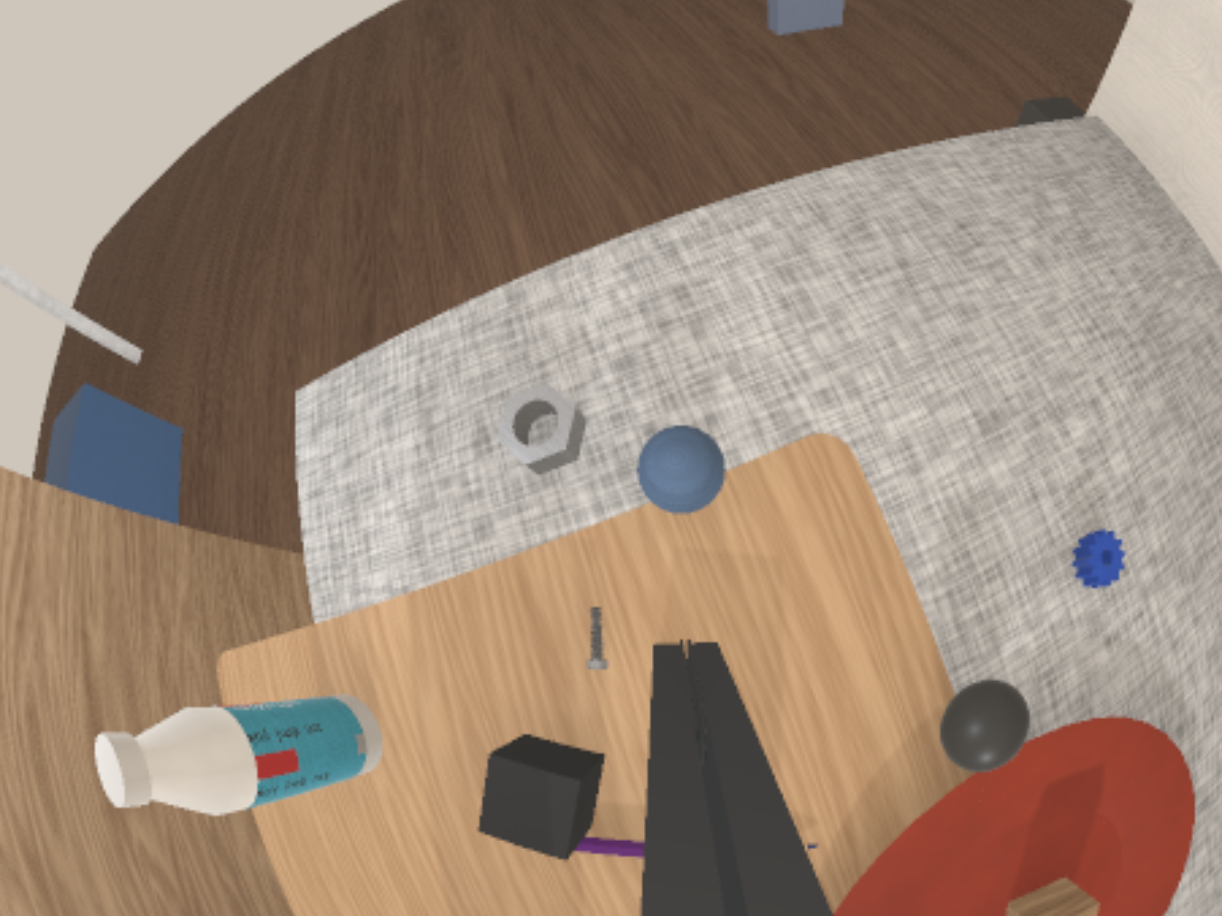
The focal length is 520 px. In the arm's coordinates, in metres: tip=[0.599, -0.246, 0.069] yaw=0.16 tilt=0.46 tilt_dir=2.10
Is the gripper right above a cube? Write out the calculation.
Cube: pixel (540, 795)
Spot straight below the gripper: (710, 632)
Gap right in the image ≈ -0.067 m
Gap up in the image ≈ -0.070 m
Image right, in the arm's axes = (cos(yaw), sin(yaw)) = (cos(0.16), sin(0.16)) = (0.987, 0.159)
Image up, in the arm's axes = (-sin(yaw), cos(yaw)) = (-0.159, 0.987)
Move = gap right * image right + gap up * image up = -0.067 * (0.987, 0.159) + (-0.070) * (-0.159, 0.987) = (-0.055, -0.080) m
New position = tip + move = (0.599, -0.246) + (-0.055, -0.080) = (0.544, -0.326) m
Distance to move = sqrt((-0.055)^2 + (-0.080)^2) = 0.097 m
Lined up (within 0.02 m)? 0.097 >= 0.02, so no
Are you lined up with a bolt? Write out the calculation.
Bolt: pixel (597, 643)
Spot straight below the gripper: (710, 632)
Gap right in the image ≈ -0.051 m
Gap up in the image ≈ -0.004 m
Image right, in the arm's axes = (cos(yaw), sin(yaw)) = (cos(0.16), sin(0.16)) = (0.987, 0.159)
Image up, in the arm's axes = (-sin(yaw), cos(yaw)) = (-0.159, 0.987)
Move = gap right * image right + gap up * image up = -0.051 * (0.987, 0.159) + (-0.004) * (-0.159, 0.987) = (-0.050, -0.012) m
New position = tip + move = (0.599, -0.246) + (-0.050, -0.012) = (0.549, -0.258) m
Distance to move = sqrt((-0.050)^2 + (-0.012)^2) = 0.051 m
Lined up (within 0.02 m)? 0.051 >= 0.02, so no
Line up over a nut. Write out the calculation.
Nut: pixel (524, 421)
Spot straight below the gripper: (710, 632)
Gap right in the image ≈ -0.092 m
Gap up in the image ≈ 0.108 m
Image right, in the arm's axes = (cos(yaw), sin(yaw)) = (cos(0.16), sin(0.16)) = (0.987, 0.159)
Image up, in the arm's axes = (-sin(yaw), cos(yaw)) = (-0.159, 0.987)
Move = gap right * image right + gap up * image up = -0.092 * (0.987, 0.159) + 0.108 * (-0.159, 0.987) = (-0.108, 0.092) m
New position = tip + move = (0.599, -0.246) + (-0.108, 0.092) = (0.491, -0.154) m
Distance to move = sqrt((-0.108)^2 + 0.092^2) = 0.142 m
Already lined up (within 0.02 m)? 0.142 >= 0.02, so no
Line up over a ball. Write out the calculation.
Ball: pixel (681, 470)
Spot straight below the gripper: (710, 632)
Gap right in the image ≈ -0.008 m
Gap up in the image ≈ 0.069 m
Image right, in the arm's axes = (cos(yaw), sin(yaw)) = (cos(0.16), sin(0.16)) = (0.987, 0.159)
Image up, in the arm's axes = (-sin(yaw), cos(yaw)) = (-0.159, 0.987)
Move = gap right * image right + gap up * image up = -0.008 * (0.987, 0.159) + 0.069 * (-0.159, 0.987) = (-0.019, 0.067) m
New position = tip + move = (0.599, -0.246) + (-0.019, 0.067) = (0.580, -0.179) m
Distance to move = sqrt((-0.019)^2 + 0.067^2) = 0.070 m
Already lined up (within 0.02 m)? 0.070 >= 0.02, so no
